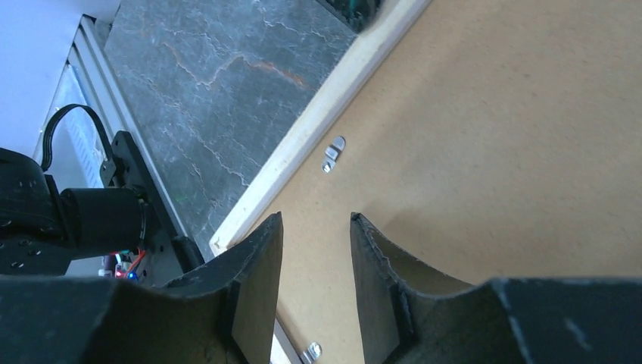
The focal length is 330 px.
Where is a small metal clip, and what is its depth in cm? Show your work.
Position in the image: (333, 151)
Edge pixels: (323, 170), (341, 136)
Size in pixels = √((341 − 323)² + (170 − 136)²) = 38 px
Physical size ≈ 2.3 cm
Distance = focal length × physical size / size in pixels = 330 × 2.3 / 38 = 20.0 cm
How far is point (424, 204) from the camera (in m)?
0.161
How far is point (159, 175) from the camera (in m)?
0.320
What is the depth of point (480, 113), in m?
0.146
